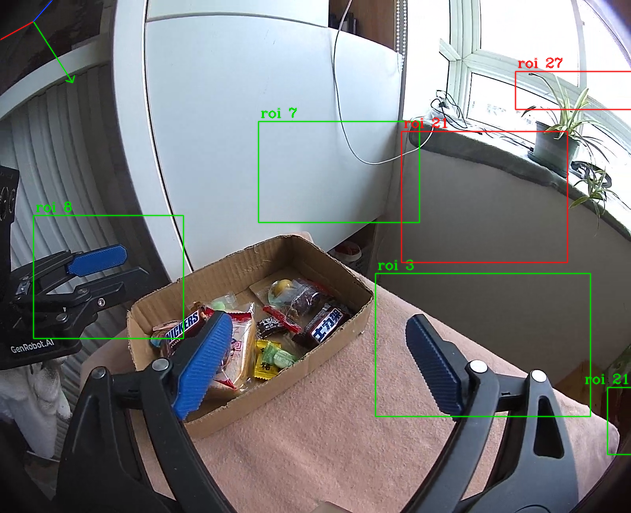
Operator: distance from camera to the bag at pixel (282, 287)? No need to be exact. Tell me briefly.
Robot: About 0.32 meters from the camera.
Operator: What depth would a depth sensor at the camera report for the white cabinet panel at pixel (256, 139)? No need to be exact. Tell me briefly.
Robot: Depth: 0.33 meters.
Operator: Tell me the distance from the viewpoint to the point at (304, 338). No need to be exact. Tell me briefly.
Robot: I'd estimate 0.26 meters.
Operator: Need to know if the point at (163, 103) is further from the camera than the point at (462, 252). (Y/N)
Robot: N
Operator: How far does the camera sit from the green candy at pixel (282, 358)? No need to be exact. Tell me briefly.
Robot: Approximately 0.25 meters.
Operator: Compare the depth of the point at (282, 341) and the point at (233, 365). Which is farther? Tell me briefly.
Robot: The point at (282, 341) is further away.
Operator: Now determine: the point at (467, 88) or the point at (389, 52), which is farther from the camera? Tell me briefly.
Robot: The point at (467, 88).
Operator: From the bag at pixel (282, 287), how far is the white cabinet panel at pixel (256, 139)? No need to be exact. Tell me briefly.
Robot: 0.22 meters or so.
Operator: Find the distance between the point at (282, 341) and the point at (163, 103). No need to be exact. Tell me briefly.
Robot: That's roughly 0.32 meters.
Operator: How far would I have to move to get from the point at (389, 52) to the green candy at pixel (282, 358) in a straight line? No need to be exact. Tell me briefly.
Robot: Around 0.68 meters.
